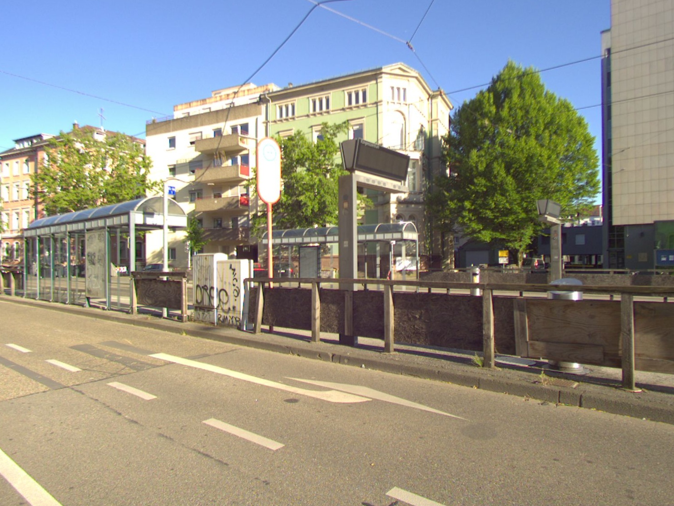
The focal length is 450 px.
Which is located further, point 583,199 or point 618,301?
point 583,199

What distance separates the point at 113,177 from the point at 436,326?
164 feet

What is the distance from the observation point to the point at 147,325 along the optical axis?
379 inches

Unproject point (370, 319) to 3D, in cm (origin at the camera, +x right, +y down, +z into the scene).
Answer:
(49, 97, 676)

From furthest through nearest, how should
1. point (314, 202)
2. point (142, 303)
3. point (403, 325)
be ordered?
point (314, 202) > point (142, 303) > point (403, 325)

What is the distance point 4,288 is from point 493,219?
94.0ft

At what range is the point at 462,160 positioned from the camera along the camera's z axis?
3316cm

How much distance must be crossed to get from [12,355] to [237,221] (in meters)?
35.4

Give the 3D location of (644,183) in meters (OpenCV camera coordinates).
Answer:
(22.05, -4.81, 33.58)

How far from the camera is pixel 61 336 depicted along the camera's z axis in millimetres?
8913

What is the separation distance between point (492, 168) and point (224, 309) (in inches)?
961

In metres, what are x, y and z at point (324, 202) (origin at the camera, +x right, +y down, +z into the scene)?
(-0.96, -3.61, 33.49)

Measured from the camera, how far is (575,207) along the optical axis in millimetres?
28973

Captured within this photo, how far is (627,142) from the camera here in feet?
112

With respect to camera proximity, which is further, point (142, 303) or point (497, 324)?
point (142, 303)

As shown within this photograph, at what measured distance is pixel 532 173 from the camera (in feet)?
93.7

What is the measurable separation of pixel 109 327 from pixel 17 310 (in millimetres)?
6261

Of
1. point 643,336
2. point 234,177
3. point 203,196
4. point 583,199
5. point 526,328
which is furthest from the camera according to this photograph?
point 203,196

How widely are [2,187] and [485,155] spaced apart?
59.4 metres

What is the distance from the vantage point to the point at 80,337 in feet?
28.6

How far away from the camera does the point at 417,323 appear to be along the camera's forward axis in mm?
6241

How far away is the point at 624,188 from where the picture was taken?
34.3m
